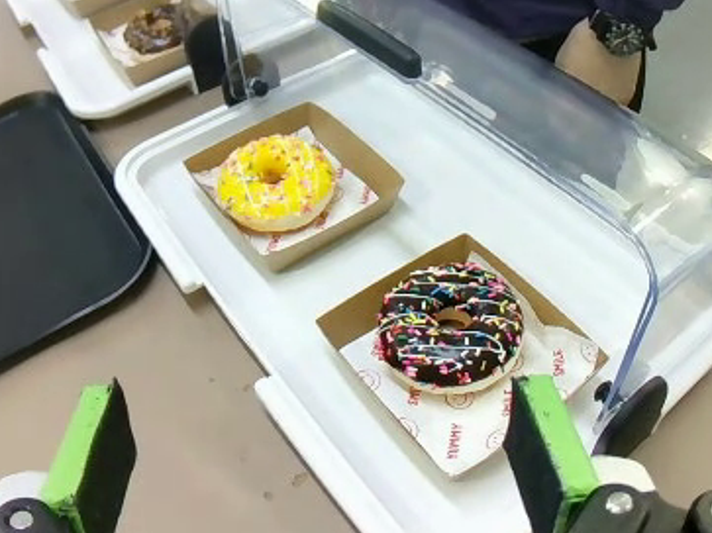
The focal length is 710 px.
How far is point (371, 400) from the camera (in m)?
0.44
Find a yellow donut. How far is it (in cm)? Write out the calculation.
Pixel: (277, 181)
Edges: (216, 184), (334, 184)
Apparent size = 334 - 216 = 118 px
Real size ≈ 9.4 cm
Distance from the camera = focal length * real size / apparent size = 710 * 9.4 / 118 = 56.6 cm
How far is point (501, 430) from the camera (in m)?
0.41
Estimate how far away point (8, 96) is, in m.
0.74
